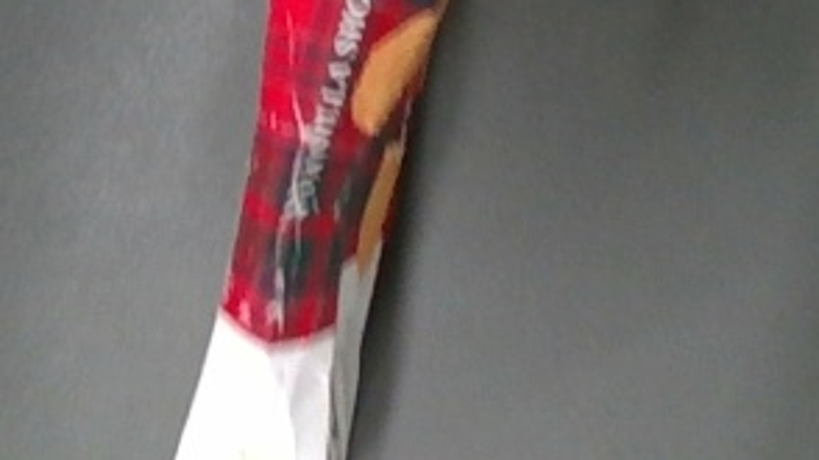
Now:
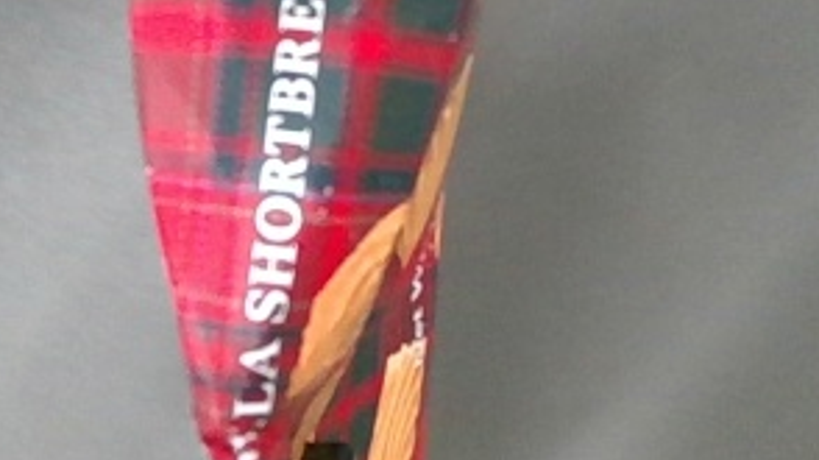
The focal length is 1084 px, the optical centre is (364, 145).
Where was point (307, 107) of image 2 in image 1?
moved
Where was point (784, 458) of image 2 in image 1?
out of view
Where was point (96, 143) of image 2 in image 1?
out of view
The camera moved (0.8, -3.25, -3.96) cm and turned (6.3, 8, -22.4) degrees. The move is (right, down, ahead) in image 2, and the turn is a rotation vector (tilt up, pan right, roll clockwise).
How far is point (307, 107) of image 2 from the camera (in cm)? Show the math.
Match in image 1: it moved, so can't triangulate
Depth by eye ~ 11.3 cm
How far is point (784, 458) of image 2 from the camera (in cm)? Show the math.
Match in image 1: out of view, so can't triangulate
Depth by eye ~ 36.8 cm
